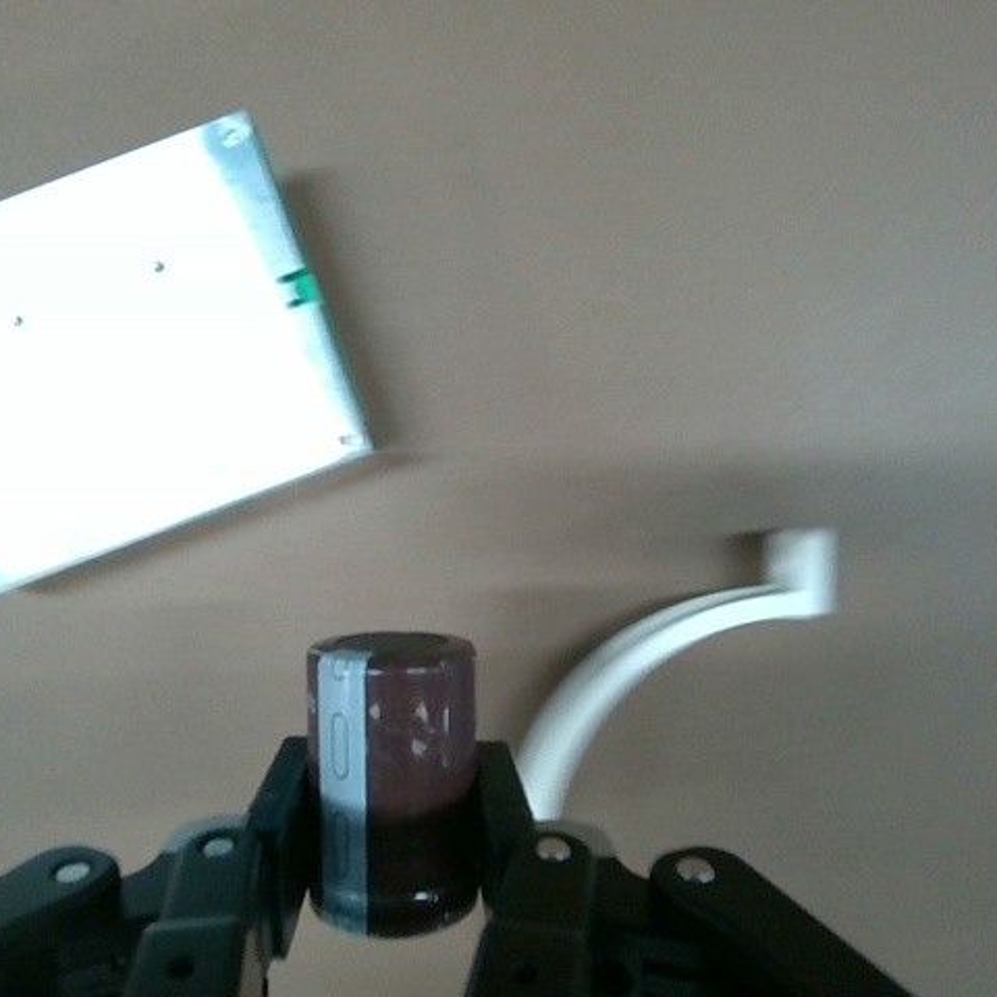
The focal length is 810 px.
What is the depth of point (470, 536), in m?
0.26
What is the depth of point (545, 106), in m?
0.25
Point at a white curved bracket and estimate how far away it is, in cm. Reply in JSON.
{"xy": [798, 559], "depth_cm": 23.6}
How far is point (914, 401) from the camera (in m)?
0.26
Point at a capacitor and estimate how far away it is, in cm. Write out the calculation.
Position in the image: (391, 715)
Edge pixels: (314, 785), (473, 782)
Size in pixels = sqrt((473 - 314)^2 + (785 - 782)^2) = 159 px
Real size: about 2.7 cm
Distance = focal length * real size / size in pixels = 810 * 2.7 / 159 = 13.8 cm
